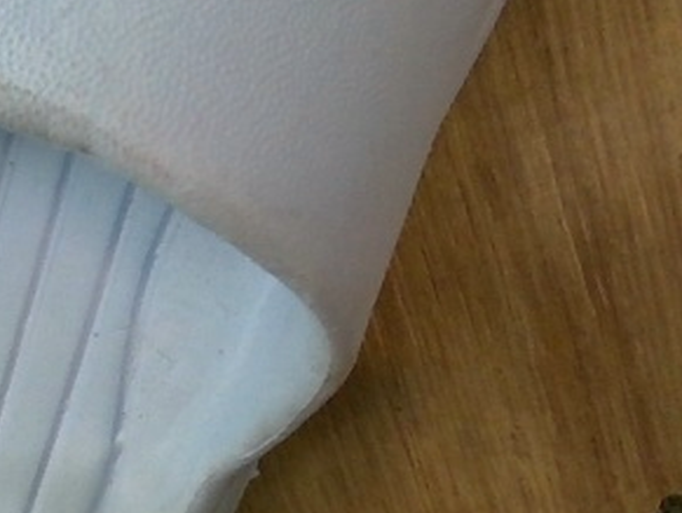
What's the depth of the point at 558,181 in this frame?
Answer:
It's 13.3 cm away.
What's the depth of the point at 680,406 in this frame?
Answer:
It's 14.0 cm away.
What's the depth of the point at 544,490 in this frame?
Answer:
It's 14.3 cm away.
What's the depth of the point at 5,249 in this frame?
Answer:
It's 12.2 cm away.
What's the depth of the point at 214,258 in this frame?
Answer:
It's 12.0 cm away.
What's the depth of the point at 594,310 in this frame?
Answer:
It's 13.7 cm away.
